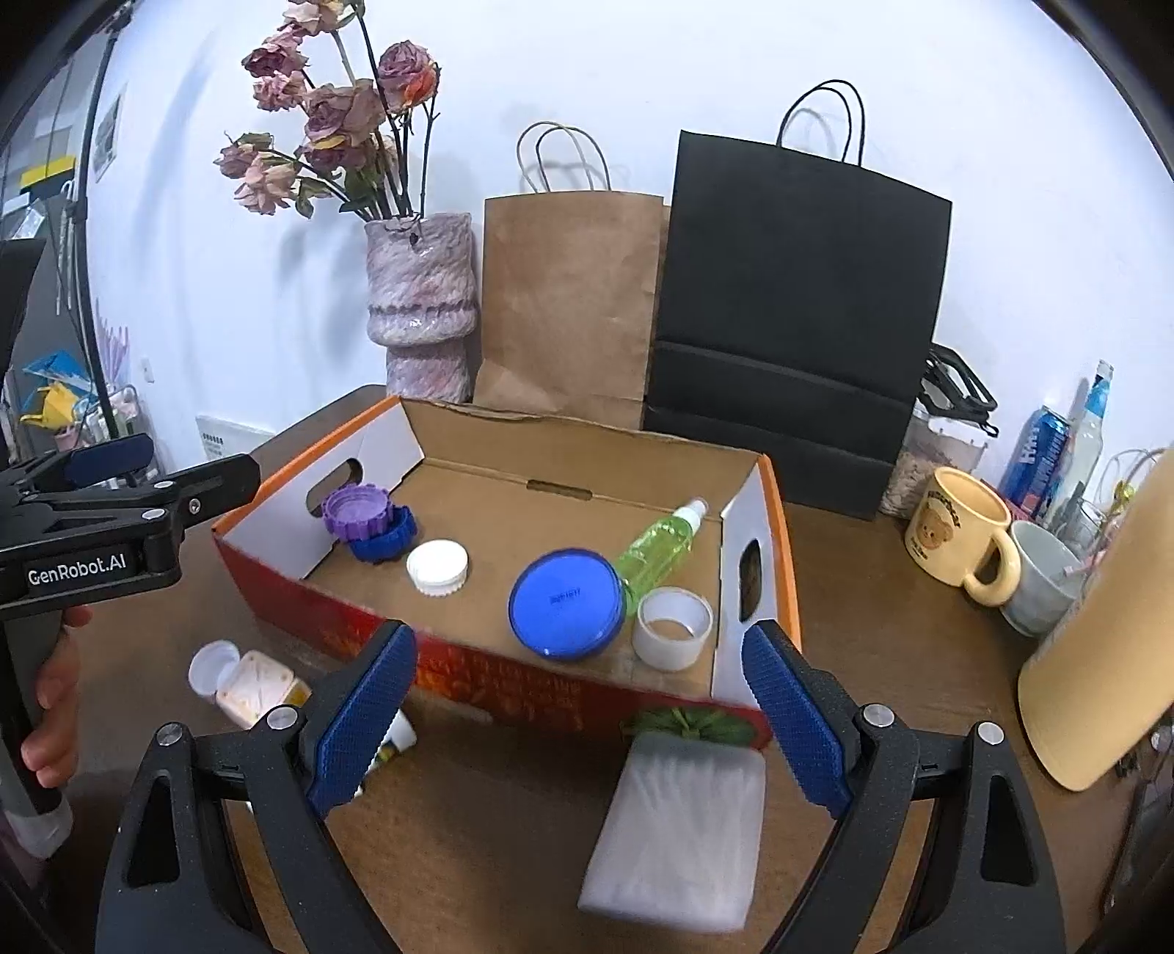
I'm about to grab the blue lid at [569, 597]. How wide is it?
~6.6 centimetres.
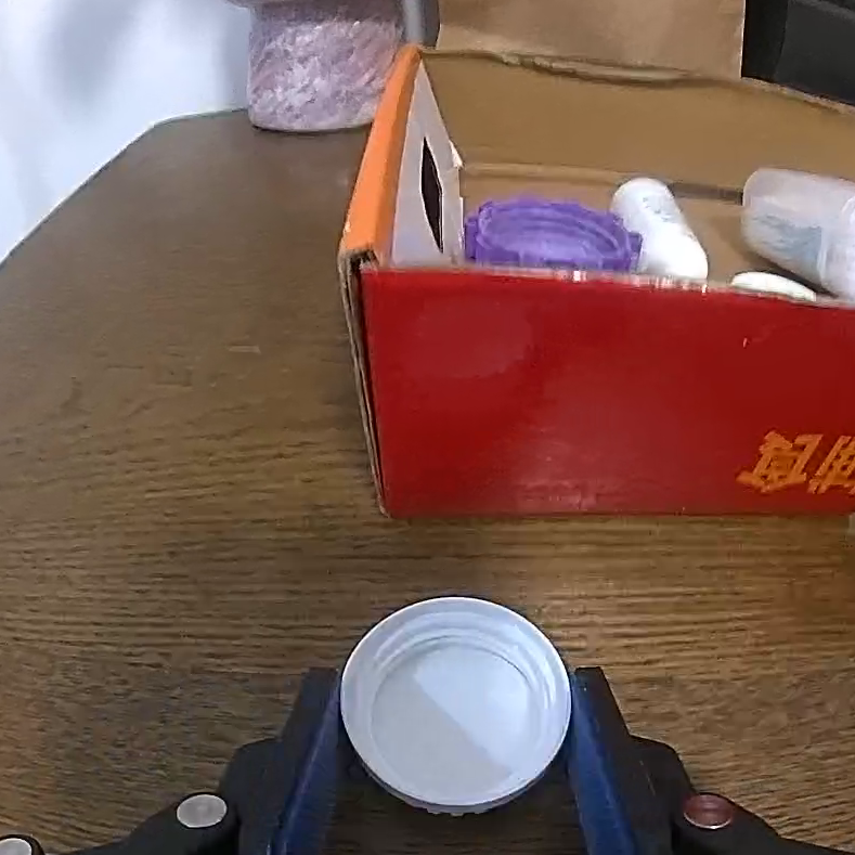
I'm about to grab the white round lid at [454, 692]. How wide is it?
~3.9 centimetres.
